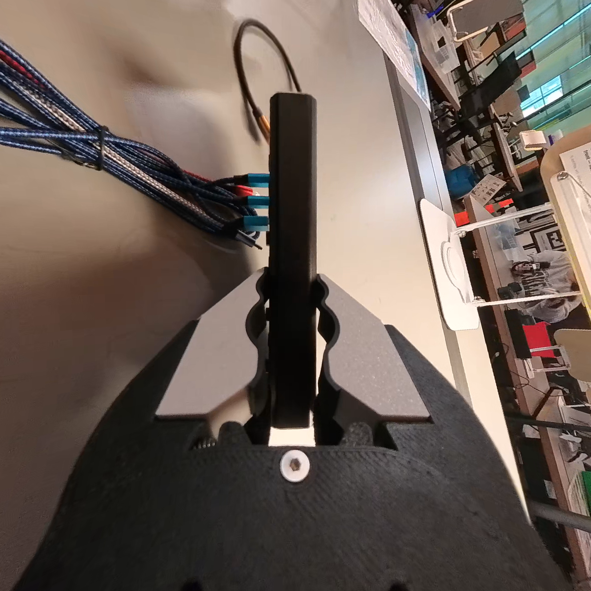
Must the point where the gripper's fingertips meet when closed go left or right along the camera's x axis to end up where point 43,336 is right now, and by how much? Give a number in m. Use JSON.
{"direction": "left", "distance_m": 0.105}

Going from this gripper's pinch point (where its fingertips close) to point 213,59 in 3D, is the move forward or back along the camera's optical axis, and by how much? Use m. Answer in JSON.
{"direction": "forward", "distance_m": 0.045}

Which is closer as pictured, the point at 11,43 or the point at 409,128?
the point at 11,43

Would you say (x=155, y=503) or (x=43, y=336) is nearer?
(x=155, y=503)

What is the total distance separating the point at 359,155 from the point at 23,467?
38.3 centimetres

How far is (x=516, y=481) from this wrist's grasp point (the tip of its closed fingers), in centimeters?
56.5

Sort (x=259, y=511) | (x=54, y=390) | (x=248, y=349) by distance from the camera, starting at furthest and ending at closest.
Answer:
(x=54, y=390)
(x=248, y=349)
(x=259, y=511)

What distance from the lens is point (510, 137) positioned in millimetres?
3869

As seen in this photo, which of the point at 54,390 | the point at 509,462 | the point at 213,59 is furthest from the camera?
the point at 509,462

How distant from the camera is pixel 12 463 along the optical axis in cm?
9.3

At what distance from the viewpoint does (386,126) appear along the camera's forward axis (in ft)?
1.313

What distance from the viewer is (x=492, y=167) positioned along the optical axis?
484.4 cm

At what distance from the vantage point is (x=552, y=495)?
118.1 centimetres

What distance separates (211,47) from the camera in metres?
0.200

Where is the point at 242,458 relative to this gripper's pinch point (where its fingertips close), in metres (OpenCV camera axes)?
(-0.010, 0.047, -0.102)

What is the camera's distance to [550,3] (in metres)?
4.351

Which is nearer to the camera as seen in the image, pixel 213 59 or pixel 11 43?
pixel 11 43

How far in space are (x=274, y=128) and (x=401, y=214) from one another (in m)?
0.295

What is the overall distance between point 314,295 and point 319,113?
26.0 centimetres

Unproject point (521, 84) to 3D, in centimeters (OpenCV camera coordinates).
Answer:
(415.3, -388.1, 456.1)

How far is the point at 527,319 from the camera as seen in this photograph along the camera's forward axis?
53.92 inches

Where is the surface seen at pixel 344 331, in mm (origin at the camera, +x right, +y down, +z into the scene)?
(18, 13, 92)

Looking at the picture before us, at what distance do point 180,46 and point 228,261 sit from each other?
0.164m

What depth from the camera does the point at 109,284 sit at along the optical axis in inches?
4.86

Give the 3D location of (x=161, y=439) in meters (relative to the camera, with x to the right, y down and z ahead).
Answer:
(-0.031, 0.034, 0.058)

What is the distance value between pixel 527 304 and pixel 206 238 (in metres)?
2.322

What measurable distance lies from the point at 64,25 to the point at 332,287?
0.672 ft
